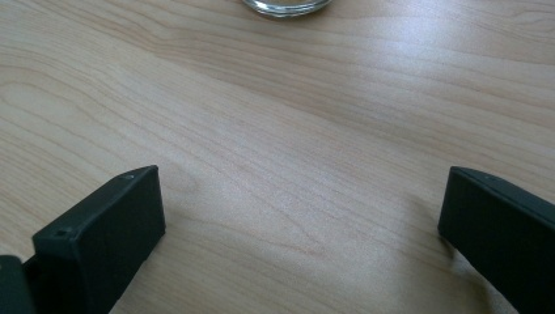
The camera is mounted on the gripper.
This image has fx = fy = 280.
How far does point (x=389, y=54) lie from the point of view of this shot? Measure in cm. The range from the camera to point (x=389, y=54) is 13.3cm.
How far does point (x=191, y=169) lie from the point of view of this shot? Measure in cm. The range from the camera to point (x=191, y=169) is 10.5cm.
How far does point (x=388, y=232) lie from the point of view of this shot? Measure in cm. The range from the camera to point (x=388, y=232) is 9.6cm.
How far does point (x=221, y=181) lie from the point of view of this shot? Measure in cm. The range from the camera to point (x=221, y=181) is 10.3cm.
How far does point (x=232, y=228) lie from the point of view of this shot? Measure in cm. The range from the camera to point (x=232, y=228) is 9.6cm.
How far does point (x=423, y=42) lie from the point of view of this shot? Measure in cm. The range from the camera to point (x=423, y=42) is 13.7cm.
